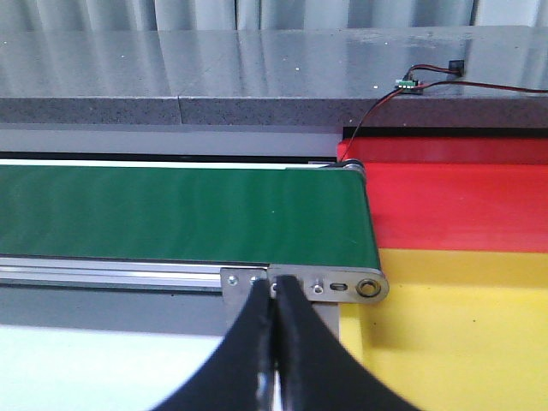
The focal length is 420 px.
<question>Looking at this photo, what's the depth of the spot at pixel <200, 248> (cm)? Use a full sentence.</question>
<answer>The spot at pixel <200, 248> appears at a camera distance of 30.9cm.</answer>
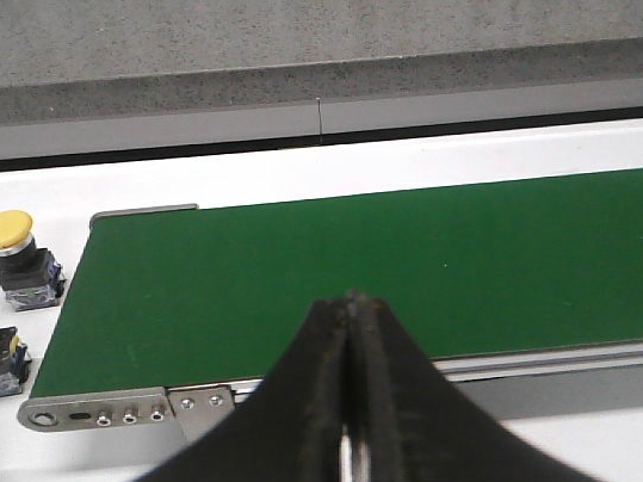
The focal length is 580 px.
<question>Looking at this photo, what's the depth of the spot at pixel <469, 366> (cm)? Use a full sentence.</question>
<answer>The spot at pixel <469, 366> appears at a camera distance of 33.1cm.</answer>
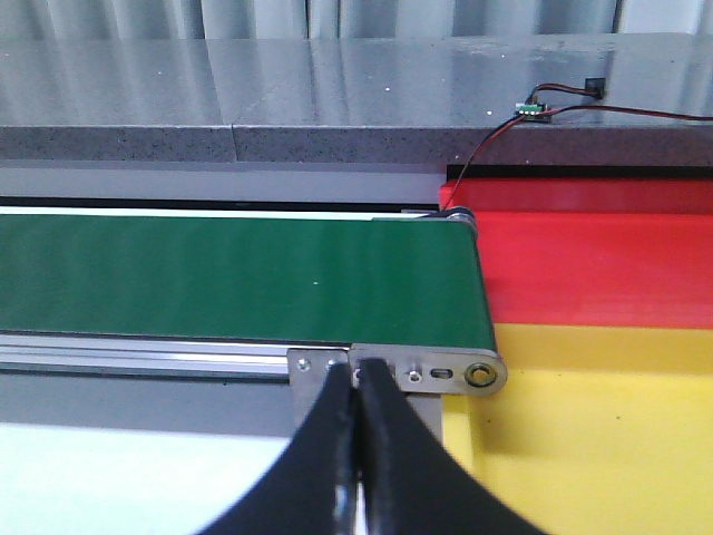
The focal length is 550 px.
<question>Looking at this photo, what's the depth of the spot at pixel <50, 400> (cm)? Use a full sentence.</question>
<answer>The spot at pixel <50, 400> appears at a camera distance of 35.8cm.</answer>
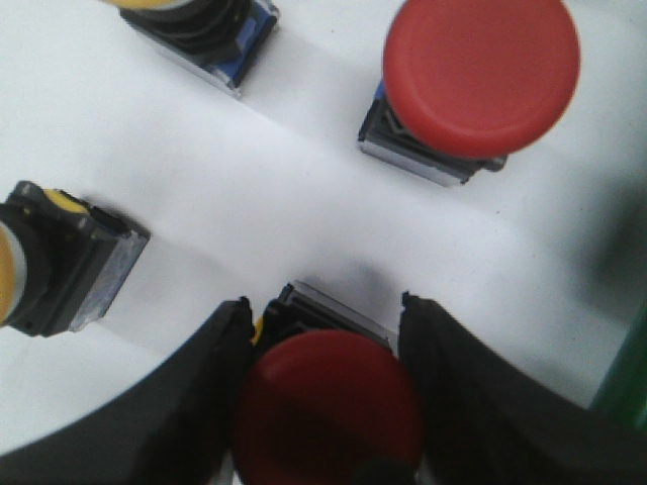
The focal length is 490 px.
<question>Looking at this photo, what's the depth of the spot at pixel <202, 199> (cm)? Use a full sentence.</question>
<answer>The spot at pixel <202, 199> appears at a camera distance of 17.4cm.</answer>
